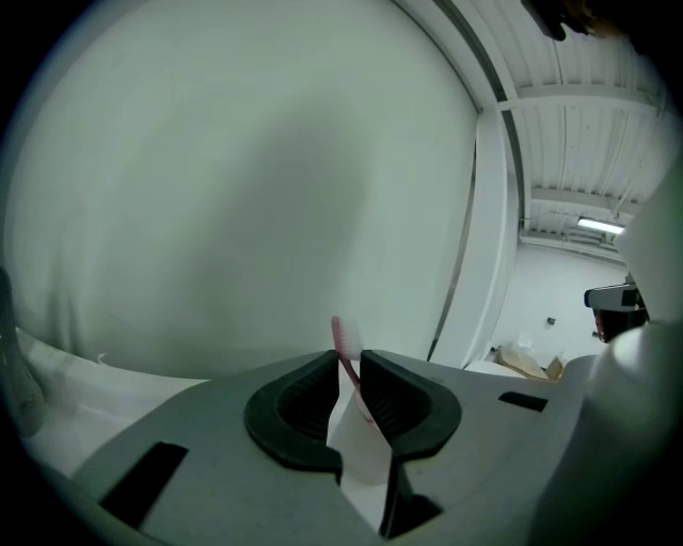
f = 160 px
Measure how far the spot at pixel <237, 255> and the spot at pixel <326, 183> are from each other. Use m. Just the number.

0.199

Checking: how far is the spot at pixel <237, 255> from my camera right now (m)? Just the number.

0.218

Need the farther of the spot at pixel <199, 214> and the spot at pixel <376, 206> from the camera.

spot at pixel <376, 206>

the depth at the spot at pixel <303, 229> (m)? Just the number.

0.274

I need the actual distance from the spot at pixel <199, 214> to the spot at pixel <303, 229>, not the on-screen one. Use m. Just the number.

0.166

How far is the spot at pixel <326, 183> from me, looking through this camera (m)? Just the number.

0.279

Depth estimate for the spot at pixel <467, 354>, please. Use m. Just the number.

0.750

